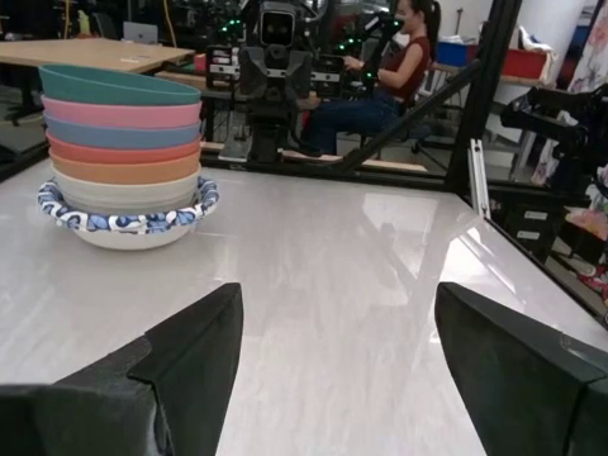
Check which of point (x=204, y=227) and point (x=547, y=317) is farther from the camera.

point (x=204, y=227)

What distance separates point (x=150, y=82) from the camera in centimeters?

49.4 centimeters

What's the range from the camera to point (x=199, y=408) in centimeters?

7.5 centimeters

For this image, determine the depth of point (x=275, y=327). Measure in centimeters.

38.6 centimeters

